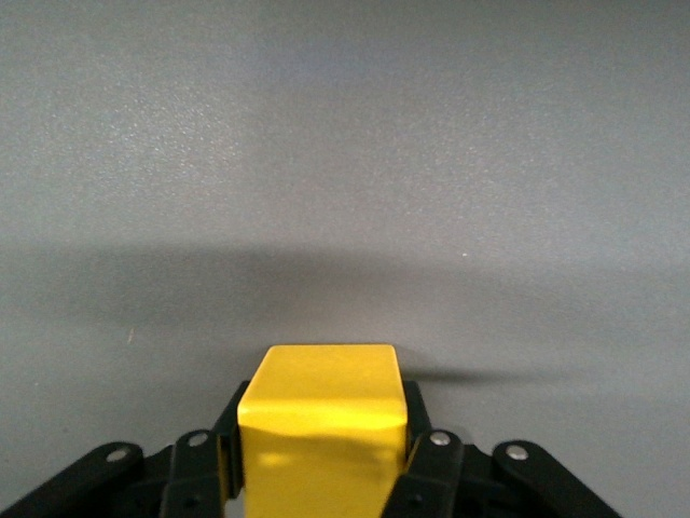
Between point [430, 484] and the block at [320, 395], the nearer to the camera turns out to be point [430, 484].
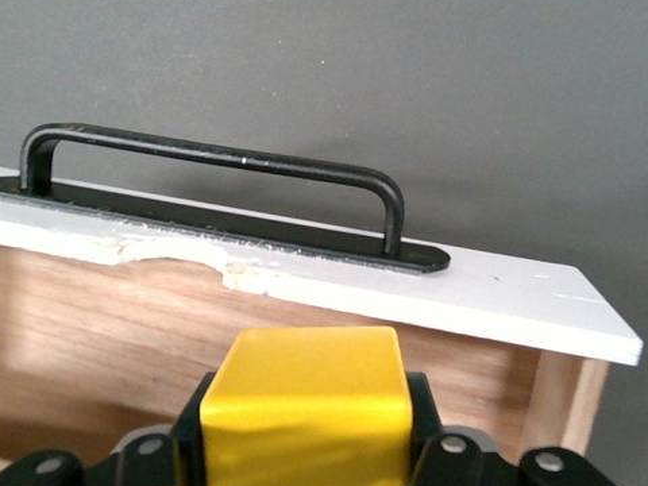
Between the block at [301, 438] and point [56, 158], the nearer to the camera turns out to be the block at [301, 438].
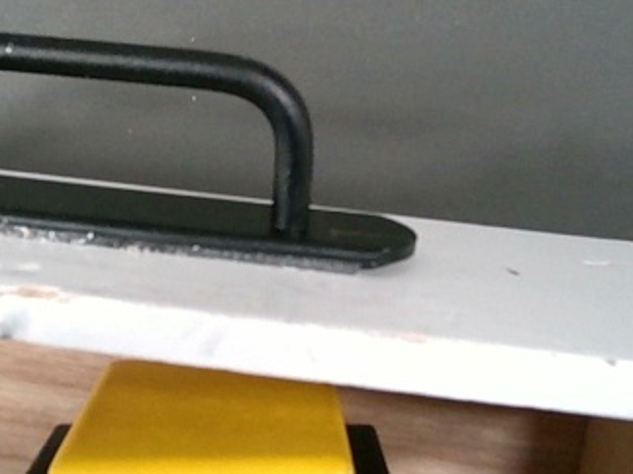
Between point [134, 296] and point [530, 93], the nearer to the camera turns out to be point [134, 296].
